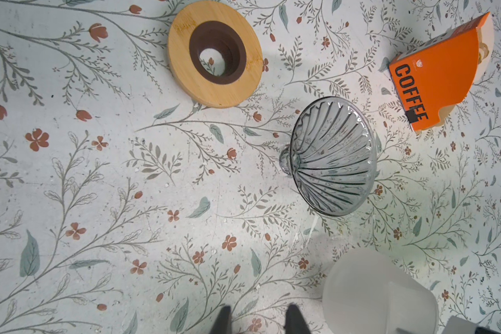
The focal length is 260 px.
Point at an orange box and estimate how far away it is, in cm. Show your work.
Position in the image: (436, 71)
Edge pixels: (434, 37), (464, 98)
Span in pixels = √((464 − 434)² + (98 − 37)²) = 68 px
Real span ≈ 8.7 cm
Depth = focal length × real span ÷ span in pixels = 260 × 8.7 ÷ 68 = 33.3 cm
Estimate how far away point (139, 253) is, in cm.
25.5
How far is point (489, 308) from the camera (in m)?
0.520
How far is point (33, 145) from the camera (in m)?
0.222
